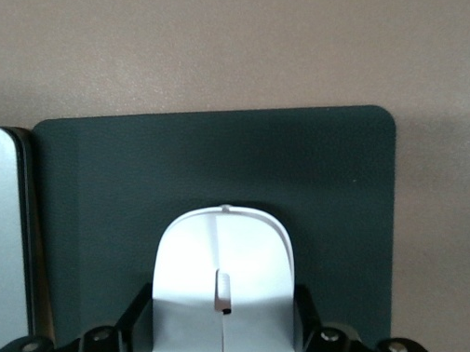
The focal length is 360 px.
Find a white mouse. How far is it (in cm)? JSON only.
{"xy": [222, 291], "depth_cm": 13.4}
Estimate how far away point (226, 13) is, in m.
0.15
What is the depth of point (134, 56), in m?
0.15
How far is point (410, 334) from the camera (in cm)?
17.1
